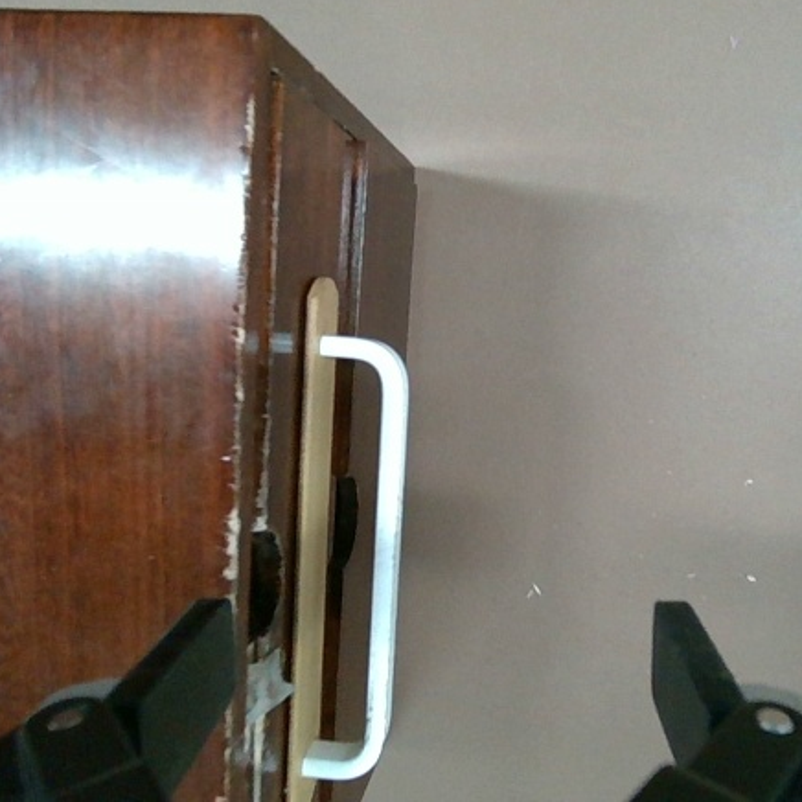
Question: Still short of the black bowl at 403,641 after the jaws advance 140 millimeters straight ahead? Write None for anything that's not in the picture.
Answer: None

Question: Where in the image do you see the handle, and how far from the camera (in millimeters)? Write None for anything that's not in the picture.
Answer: 383,527, 259 millimeters

